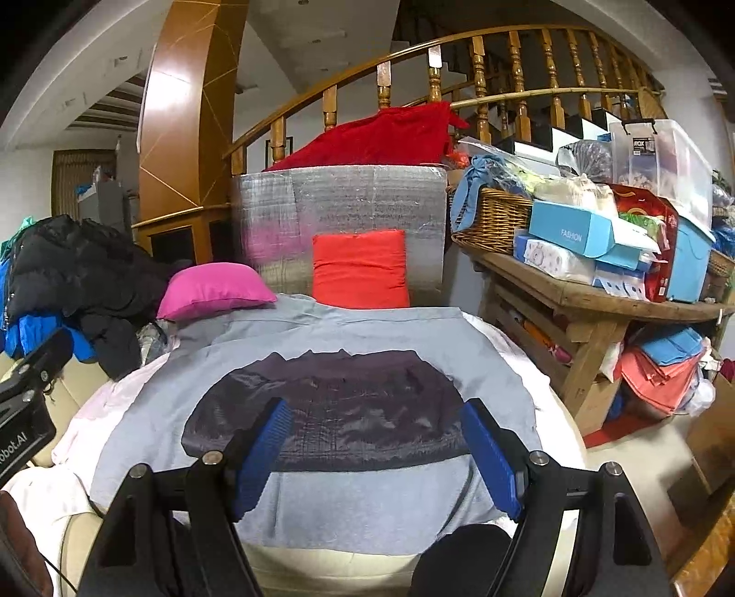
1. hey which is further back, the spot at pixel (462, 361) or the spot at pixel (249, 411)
The spot at pixel (462, 361).
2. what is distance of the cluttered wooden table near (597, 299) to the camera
52.4 cm.
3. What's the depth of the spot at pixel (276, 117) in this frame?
103.6 cm.
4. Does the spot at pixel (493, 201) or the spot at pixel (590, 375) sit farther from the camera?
The spot at pixel (493, 201).
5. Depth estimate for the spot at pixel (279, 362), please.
64.5 cm.
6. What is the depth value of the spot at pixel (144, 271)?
73.5 cm.
